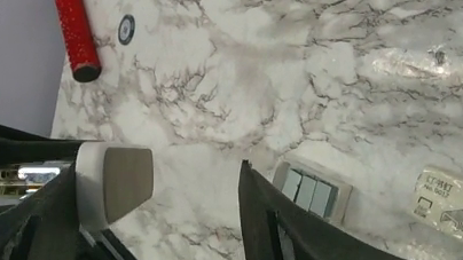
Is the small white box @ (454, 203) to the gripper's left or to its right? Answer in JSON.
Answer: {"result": "right"}
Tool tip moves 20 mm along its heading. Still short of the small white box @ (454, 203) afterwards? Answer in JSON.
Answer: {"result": true}
